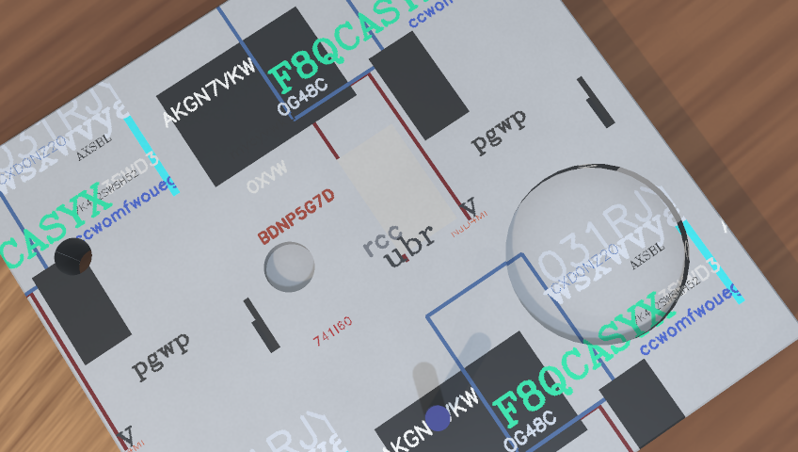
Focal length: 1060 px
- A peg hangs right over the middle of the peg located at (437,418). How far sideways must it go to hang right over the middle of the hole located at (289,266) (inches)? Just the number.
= 2.0
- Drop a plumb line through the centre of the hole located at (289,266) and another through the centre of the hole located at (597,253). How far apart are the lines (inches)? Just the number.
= 2.9
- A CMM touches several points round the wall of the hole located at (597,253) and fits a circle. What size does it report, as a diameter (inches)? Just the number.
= 1.7
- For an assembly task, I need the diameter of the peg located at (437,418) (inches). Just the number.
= 0.2
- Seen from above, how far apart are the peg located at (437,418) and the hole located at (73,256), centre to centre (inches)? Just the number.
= 3.8
